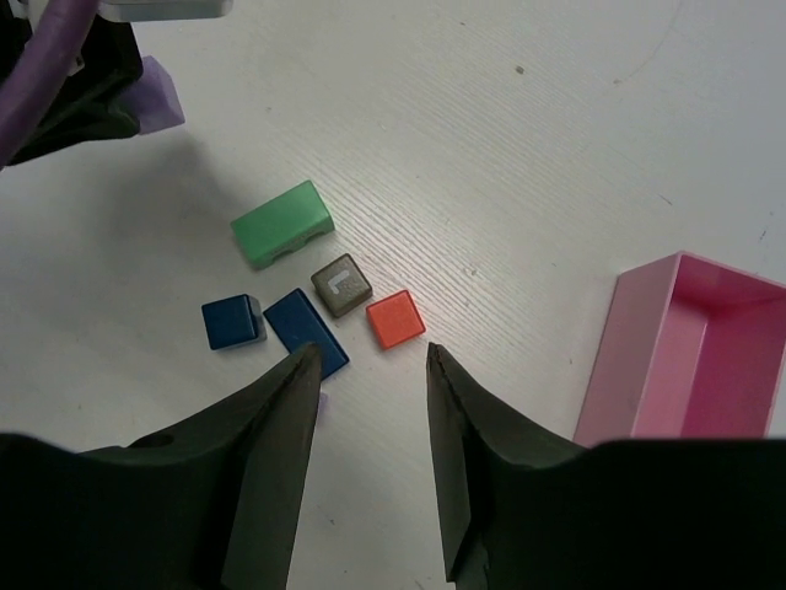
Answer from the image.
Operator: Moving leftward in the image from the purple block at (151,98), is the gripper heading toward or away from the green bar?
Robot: away from
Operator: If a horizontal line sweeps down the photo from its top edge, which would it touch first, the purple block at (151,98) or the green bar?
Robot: the purple block
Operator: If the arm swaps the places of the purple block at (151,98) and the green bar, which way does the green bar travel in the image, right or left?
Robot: left
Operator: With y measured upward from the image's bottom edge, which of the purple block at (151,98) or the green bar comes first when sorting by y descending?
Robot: the purple block
